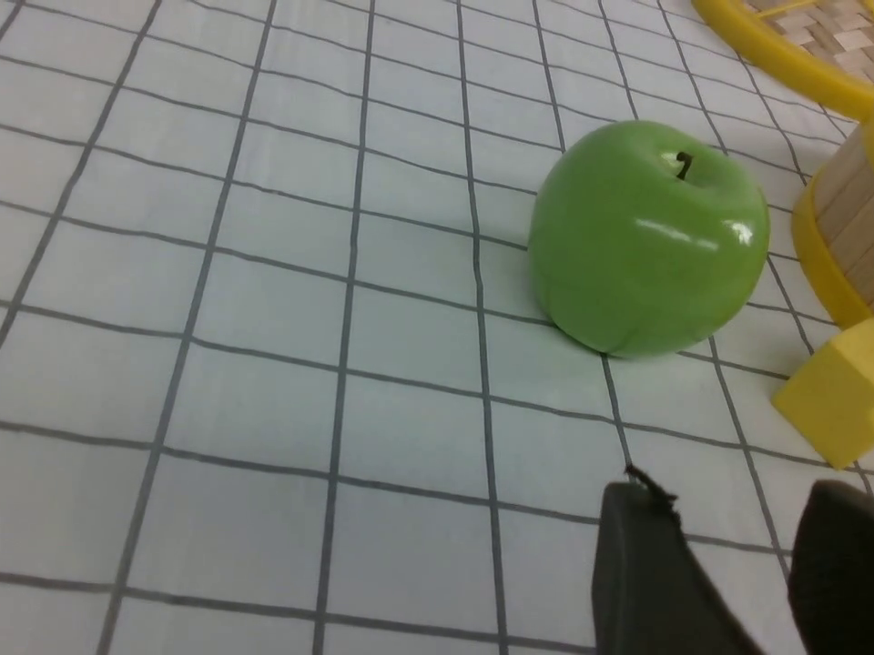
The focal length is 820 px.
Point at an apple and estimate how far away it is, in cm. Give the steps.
Pixel: (651, 224)
Edge pixels: (539, 191), (748, 296)
Size in the image = √((748 - 539)² + (296 - 191)²) = 234 px
Physical size ≈ 7.6 cm
Depth = focal length · physical size / size in the image = 820 · 7.6 / 234 = 26.6 cm
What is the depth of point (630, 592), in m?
0.09
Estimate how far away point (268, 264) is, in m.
0.28
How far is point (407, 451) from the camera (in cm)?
24.3
